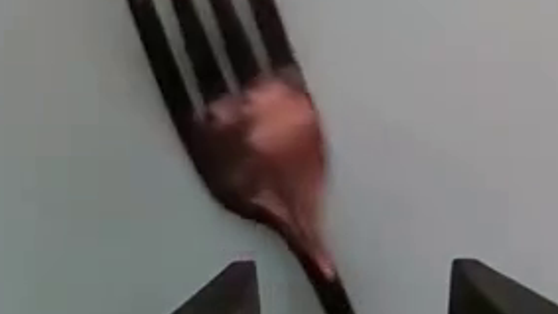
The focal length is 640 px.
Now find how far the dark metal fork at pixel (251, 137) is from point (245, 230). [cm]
1.8
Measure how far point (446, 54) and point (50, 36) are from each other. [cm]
8.0
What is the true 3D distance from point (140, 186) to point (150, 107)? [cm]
1.5
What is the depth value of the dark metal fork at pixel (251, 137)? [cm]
12.6
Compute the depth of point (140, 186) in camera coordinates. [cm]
12.3
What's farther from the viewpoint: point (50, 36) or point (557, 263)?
point (557, 263)
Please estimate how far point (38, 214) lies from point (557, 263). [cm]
11.1
